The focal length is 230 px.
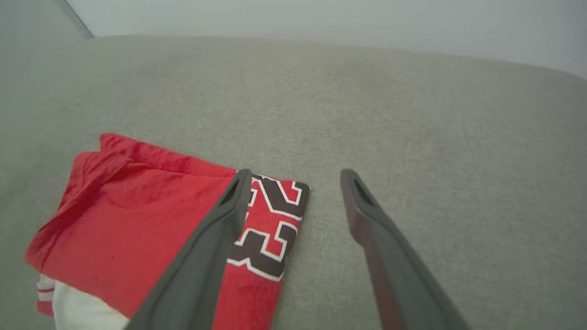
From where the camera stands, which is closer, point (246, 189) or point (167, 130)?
point (246, 189)

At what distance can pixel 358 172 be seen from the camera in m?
0.23

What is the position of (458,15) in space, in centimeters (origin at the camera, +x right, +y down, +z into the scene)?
(33.9, -30.2, 44.2)

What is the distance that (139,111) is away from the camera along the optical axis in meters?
0.31

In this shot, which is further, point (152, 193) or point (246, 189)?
point (152, 193)

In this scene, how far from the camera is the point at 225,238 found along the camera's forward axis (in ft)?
0.25

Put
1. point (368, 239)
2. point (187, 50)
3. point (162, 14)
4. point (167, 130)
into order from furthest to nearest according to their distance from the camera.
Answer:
point (162, 14) > point (187, 50) > point (167, 130) > point (368, 239)

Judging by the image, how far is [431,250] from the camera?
0.604ft

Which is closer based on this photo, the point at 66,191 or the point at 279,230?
the point at 279,230

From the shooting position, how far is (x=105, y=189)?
0.20 metres

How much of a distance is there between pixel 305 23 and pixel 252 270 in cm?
57.0

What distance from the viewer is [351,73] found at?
1.071 feet

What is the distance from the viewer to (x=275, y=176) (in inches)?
9.07

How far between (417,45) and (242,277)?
0.59 meters

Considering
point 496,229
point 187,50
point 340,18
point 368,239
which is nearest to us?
point 368,239

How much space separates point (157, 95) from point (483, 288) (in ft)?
1.40

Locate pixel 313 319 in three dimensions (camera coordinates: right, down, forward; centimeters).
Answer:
(1.6, 11.9, 16.9)

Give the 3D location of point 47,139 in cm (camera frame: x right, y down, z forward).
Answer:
(-33.7, -3.4, 29.4)

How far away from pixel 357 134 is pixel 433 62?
202 mm

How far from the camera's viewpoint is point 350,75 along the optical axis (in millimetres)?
323

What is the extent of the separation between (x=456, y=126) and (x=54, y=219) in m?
0.40

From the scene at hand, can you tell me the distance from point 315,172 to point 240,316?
13.7 cm

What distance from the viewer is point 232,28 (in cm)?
61.3
